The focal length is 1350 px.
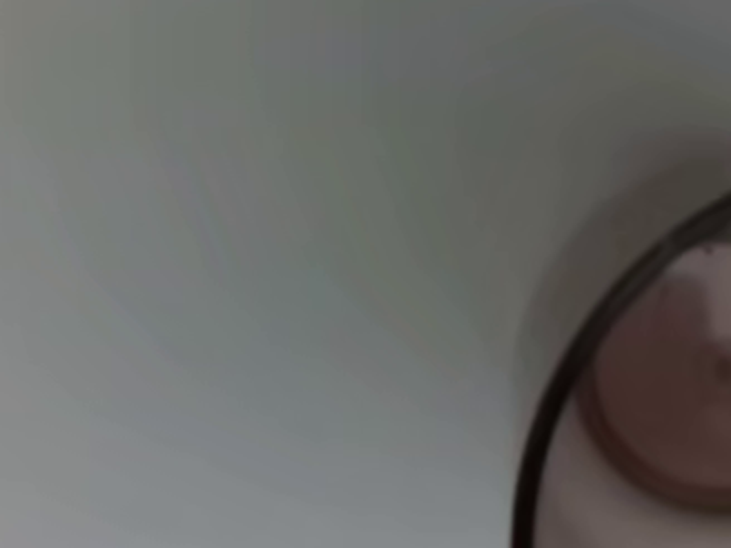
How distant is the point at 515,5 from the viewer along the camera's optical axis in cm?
21.3

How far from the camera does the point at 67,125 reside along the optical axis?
0.723 ft

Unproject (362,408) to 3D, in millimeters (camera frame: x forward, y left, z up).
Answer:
(222, 1, -22)

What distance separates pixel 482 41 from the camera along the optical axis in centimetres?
21.4

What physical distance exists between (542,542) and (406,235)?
54 millimetres

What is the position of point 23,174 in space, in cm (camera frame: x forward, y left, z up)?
(22.2, 5.6, 1.6)

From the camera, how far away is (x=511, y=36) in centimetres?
21.3

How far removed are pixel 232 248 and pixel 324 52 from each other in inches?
1.38

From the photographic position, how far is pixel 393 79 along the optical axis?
0.21m

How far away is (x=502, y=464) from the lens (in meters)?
0.22

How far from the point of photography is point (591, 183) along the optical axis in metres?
0.21

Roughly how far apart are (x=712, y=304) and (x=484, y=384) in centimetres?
3.8

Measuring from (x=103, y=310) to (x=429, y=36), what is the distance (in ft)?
0.23

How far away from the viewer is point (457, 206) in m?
0.22

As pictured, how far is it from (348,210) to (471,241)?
0.02 metres

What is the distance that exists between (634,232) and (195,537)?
3.45 inches

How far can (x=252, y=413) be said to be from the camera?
0.733 feet

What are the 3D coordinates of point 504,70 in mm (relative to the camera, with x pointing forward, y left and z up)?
(214, -22, 32)
